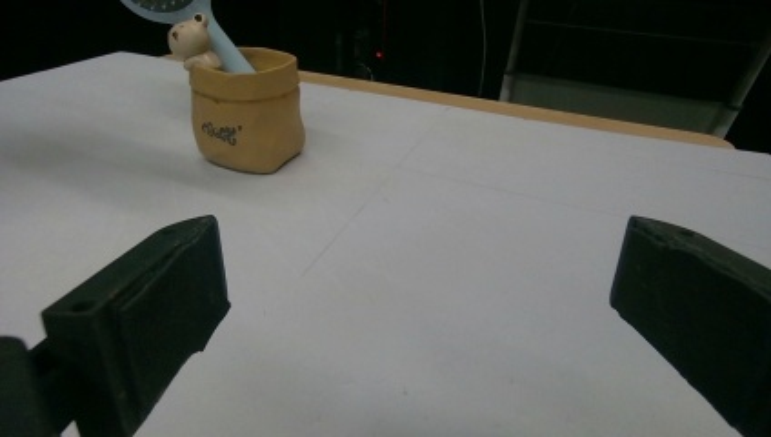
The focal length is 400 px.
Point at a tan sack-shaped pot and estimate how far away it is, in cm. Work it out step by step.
Pixel: (248, 122)
Endpoints: (191, 117), (298, 105)
Apparent span = √((298 − 191)² + (117 − 105)²) = 108 px
Physical span ≈ 7.9 cm
Depth = focal length × physical span ÷ apparent span = 400 × 7.9 ÷ 108 = 29.3 cm
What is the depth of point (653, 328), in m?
0.08
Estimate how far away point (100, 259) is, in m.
0.22
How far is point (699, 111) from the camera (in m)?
1.37
